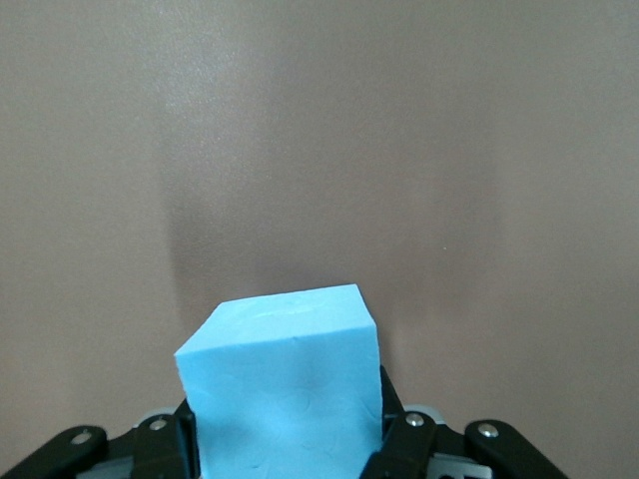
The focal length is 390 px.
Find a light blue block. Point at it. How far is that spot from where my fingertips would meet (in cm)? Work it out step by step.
Where the fingertips would meet: at (296, 381), depth ≈ 16.4 cm
Light blue block: at (278, 369), depth ≈ 11.1 cm
Forward = object depth − fingertip depth = 11.1 − 16.4 = -5.3 cm
Right of the fingertips ≈ -0.2 cm
Down from the fingertips ≈ -2.3 cm
Distance = √(forward² + right² + down²) = √((-5.3)² + (-0.2)² + (-2.3)²) = 5.8 cm
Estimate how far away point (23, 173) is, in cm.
16.5
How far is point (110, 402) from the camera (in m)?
0.17
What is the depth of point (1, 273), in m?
0.17
